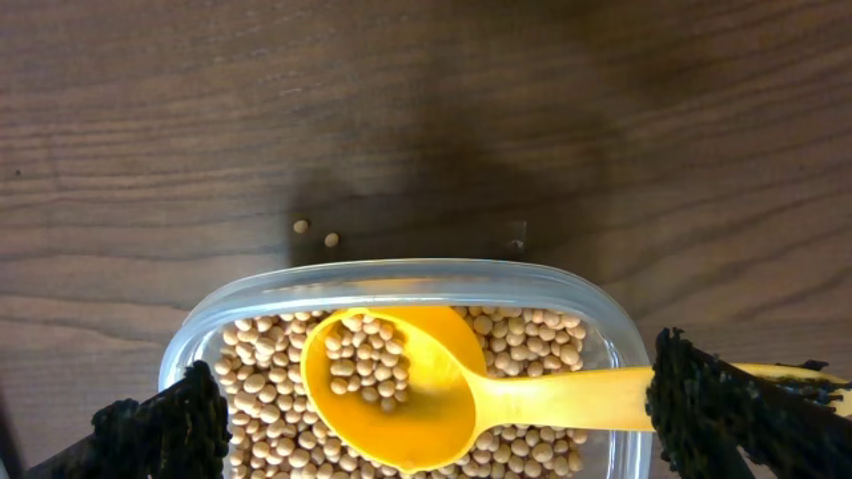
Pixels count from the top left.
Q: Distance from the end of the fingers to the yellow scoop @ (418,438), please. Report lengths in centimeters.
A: About 8.1 centimeters
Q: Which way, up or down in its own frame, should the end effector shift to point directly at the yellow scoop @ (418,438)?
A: Down
